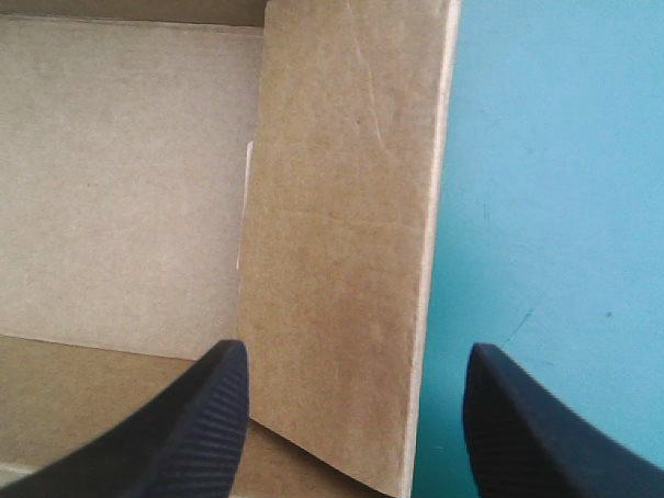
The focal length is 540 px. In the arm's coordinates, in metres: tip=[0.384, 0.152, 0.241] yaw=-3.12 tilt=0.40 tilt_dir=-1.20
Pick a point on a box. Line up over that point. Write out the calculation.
Box: at (145, 252)
Spot straight below the gripper: (395, 304)
Gap right in the picture ≈ -0.119 m
Gap up in the picture ≈ 0.025 m
Picture right, in the arm's axes = (cos(yaw), sin(yaw)) = (cos(-3.12), sin(-3.12)) = (-1.000, -0.022)
Picture up, in the arm's axes = (-sin(yaw), cos(yaw)) = (0.022, -1.000)
Move = gap right × picture right + gap up × picture up = -0.119 × (-1.000, -0.022) + 0.025 × (0.022, -1.000) = (0.120, -0.022) m
New position = tip + move = (0.384, 0.152) + (0.120, -0.022) = (0.504, 0.130) m
Distance to move = √(0.120² + (-0.022)²) = 0.122 m
Lined up before moving (within 0.02 m)? 0.122 ≥ 0.02, so no
